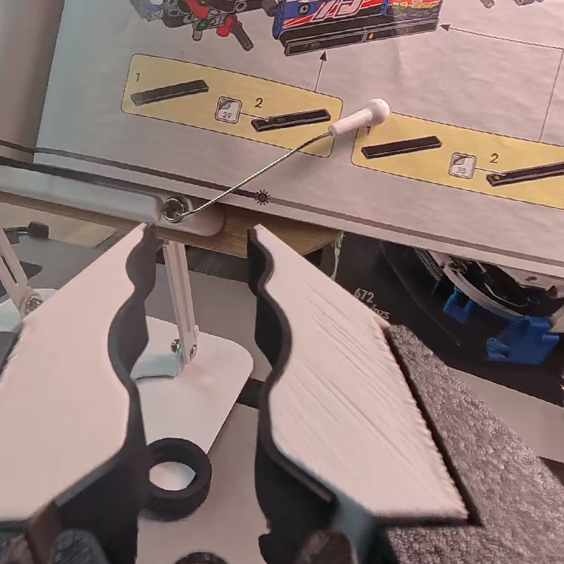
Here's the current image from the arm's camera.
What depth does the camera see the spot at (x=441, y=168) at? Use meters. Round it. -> It's about 0.21 m away.
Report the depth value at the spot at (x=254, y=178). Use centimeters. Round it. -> 20 cm, roughly.
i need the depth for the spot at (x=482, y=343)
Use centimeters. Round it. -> 41 cm or so.
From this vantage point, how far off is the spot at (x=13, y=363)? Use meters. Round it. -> It's roughly 0.08 m from the lens.
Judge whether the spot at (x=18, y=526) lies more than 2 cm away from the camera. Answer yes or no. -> Yes.
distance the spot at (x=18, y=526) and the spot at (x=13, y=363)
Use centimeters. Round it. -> They're about 3 cm apart.
